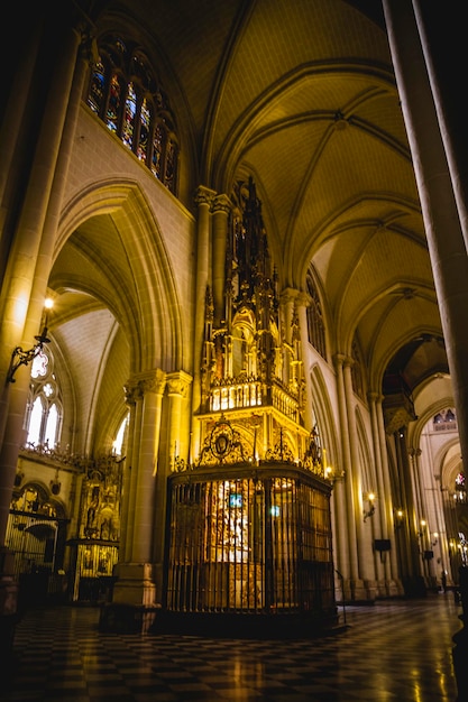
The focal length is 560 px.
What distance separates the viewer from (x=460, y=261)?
646 centimetres

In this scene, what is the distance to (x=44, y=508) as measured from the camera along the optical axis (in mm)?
23500

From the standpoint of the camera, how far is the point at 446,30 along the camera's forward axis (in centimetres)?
651

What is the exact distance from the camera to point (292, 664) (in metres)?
7.25

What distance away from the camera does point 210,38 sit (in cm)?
1691

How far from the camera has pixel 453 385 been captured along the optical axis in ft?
19.2

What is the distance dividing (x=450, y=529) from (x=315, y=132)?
4543cm

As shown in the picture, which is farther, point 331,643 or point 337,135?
point 337,135

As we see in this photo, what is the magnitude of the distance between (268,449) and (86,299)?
15.1 m

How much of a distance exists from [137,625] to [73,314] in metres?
16.3

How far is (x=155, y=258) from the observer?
15.2m

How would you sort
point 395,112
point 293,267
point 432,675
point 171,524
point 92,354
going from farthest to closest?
1. point 92,354
2. point 293,267
3. point 395,112
4. point 171,524
5. point 432,675

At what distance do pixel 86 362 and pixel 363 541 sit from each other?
599 inches

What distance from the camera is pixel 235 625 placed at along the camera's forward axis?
10.6m

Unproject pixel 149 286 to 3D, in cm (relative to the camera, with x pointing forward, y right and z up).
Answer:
(1519, -226, 174)

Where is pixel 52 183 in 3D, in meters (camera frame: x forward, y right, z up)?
(9.93, -3.20, 2.95)

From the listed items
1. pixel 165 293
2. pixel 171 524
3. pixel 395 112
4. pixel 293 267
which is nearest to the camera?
pixel 171 524

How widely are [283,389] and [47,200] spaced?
7865mm

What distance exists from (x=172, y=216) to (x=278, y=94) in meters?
5.78

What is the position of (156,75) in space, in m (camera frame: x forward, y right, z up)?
(16.89, -2.32, 8.24)

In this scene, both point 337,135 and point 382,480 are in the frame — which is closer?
point 337,135

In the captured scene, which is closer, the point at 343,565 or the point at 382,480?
the point at 343,565

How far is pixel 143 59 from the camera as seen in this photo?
16.3 meters
